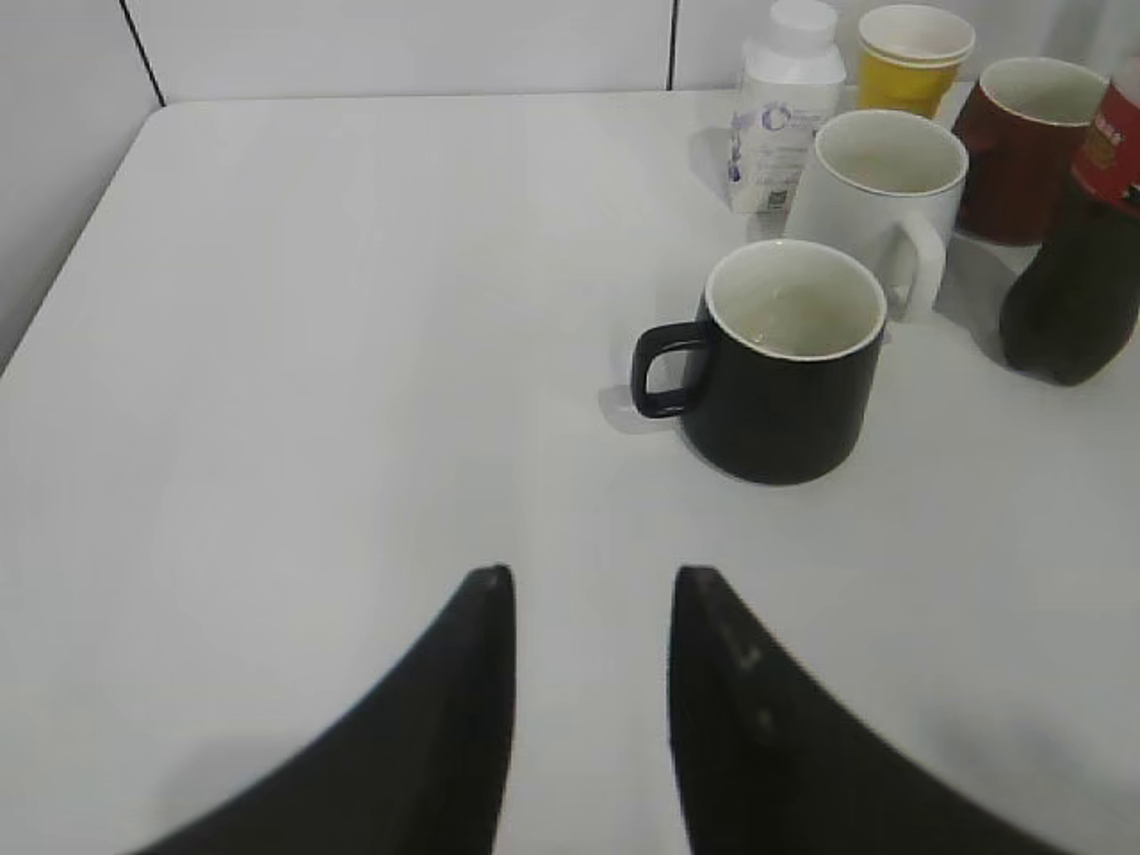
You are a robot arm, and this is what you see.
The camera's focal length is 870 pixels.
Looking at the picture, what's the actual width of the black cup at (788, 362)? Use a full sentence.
The real width of the black cup at (788, 362) is roughly 0.102 metres.

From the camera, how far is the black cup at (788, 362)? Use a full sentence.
The estimated depth of the black cup at (788, 362) from the camera is 0.371 metres.

